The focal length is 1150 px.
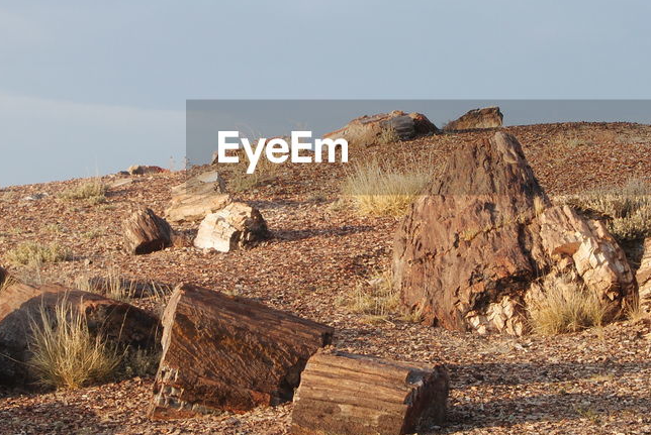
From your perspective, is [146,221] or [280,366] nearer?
[280,366]

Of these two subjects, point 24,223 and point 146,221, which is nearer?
point 146,221

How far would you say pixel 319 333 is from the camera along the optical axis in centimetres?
810

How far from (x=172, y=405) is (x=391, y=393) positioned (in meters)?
1.74

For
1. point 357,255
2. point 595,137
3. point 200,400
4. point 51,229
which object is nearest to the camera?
point 200,400

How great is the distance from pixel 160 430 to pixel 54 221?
9.37 meters

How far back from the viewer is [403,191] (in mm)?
14523

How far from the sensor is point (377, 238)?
13.0 m

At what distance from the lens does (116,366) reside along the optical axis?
899cm

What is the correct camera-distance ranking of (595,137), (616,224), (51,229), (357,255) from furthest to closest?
1. (595,137)
2. (51,229)
3. (357,255)
4. (616,224)

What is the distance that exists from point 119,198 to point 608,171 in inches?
292

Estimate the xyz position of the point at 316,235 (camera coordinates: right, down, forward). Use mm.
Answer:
(-99, 215, 13732)

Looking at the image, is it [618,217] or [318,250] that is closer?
[618,217]

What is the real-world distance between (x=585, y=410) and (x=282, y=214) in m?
8.18

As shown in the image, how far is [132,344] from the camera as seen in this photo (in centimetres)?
924

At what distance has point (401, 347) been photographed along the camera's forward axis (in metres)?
9.23

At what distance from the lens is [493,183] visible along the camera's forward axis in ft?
34.0

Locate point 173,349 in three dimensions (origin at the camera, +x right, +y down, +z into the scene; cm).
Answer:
(-102, 89, 785)

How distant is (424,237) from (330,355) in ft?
10.8

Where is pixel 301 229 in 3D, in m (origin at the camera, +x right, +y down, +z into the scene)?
(-0.29, 0.15, 14.18)

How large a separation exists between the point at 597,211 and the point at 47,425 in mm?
5291

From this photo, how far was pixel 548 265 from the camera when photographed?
9.80 m

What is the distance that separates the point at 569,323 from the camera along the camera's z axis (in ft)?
31.2
